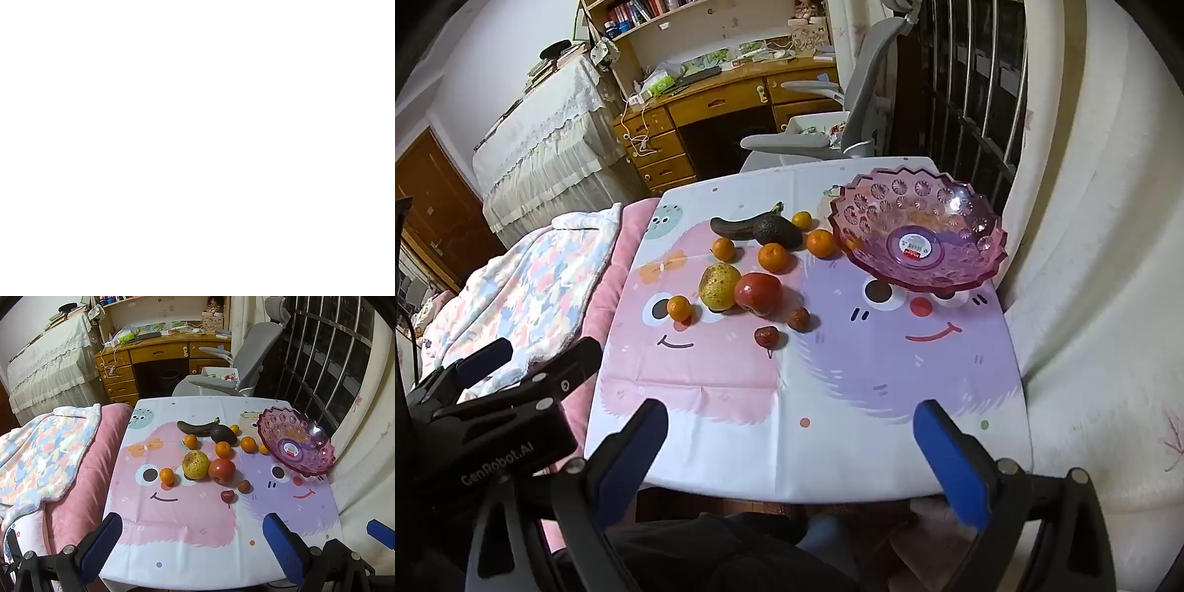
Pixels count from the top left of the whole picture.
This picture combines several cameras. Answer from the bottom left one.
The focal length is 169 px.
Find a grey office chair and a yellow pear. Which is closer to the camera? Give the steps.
Grey office chair: pixel (251, 355), depth: about 68.6 cm
Yellow pear: pixel (195, 464), depth: about 39.8 cm
Depths: 39.8 < 68.6
Answer: yellow pear
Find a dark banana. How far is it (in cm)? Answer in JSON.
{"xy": [195, 427], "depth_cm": 50.7}
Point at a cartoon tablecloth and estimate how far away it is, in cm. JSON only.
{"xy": [192, 527], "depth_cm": 36.9}
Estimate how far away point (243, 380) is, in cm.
72.8
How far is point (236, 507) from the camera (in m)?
0.390
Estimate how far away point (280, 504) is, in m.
0.383
